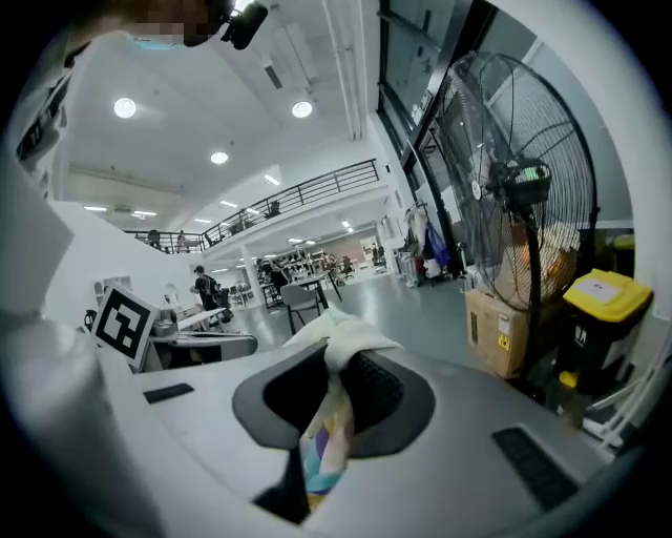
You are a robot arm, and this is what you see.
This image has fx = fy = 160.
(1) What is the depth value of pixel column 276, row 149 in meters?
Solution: 4.20 metres.
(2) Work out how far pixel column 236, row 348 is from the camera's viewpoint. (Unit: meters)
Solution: 0.15 metres, roughly.
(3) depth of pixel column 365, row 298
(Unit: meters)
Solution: It's about 3.08 metres away.
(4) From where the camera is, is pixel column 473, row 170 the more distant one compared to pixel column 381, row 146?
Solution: no
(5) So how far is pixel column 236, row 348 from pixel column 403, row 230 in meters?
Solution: approx 4.48 metres
